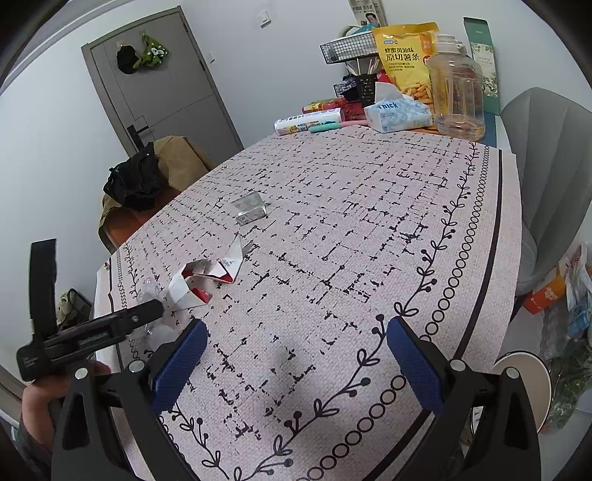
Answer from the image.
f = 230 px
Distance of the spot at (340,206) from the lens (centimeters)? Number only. 27.2
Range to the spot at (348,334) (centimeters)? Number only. 16.0
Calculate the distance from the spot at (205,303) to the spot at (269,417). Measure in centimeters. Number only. 13.9
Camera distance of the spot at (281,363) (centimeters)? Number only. 15.9
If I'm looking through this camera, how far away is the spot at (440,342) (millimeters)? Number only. 129
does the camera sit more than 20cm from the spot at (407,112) Yes
